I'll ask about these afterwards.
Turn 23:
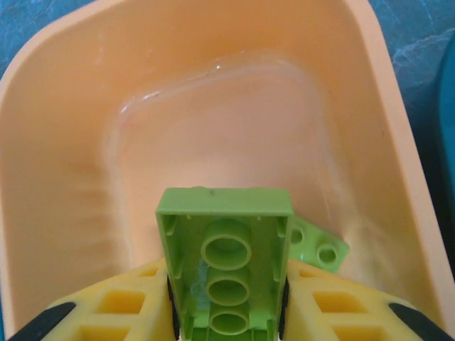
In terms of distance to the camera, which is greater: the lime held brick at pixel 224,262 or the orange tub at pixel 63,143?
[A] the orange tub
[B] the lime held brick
[A]
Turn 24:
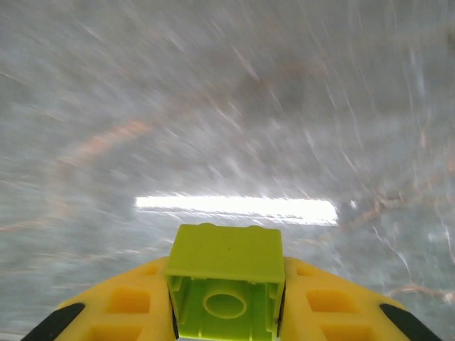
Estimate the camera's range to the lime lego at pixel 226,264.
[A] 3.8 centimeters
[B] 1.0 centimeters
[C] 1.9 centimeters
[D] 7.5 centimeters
[D]
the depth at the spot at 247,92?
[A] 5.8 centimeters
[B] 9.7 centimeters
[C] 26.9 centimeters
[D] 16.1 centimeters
[D]
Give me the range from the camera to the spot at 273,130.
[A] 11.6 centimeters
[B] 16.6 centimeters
[B]
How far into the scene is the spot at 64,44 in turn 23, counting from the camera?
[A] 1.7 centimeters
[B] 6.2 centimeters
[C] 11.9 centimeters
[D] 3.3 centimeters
[C]
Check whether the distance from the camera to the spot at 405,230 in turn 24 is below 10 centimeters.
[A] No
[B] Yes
[A]
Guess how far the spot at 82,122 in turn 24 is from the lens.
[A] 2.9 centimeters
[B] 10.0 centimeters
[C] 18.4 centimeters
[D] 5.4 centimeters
[C]
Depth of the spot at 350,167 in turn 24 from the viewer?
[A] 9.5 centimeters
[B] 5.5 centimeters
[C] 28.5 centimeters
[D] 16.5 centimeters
[D]
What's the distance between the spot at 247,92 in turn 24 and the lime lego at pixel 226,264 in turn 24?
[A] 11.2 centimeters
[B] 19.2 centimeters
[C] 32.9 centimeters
[A]
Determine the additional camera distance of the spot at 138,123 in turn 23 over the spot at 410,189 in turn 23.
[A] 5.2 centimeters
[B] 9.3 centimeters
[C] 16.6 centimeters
[B]
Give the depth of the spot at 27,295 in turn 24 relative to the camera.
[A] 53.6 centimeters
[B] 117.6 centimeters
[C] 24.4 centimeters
[C]
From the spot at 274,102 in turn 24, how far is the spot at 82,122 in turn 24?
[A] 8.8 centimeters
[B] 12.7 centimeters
[B]
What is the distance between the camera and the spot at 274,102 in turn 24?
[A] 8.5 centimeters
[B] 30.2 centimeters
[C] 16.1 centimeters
[C]
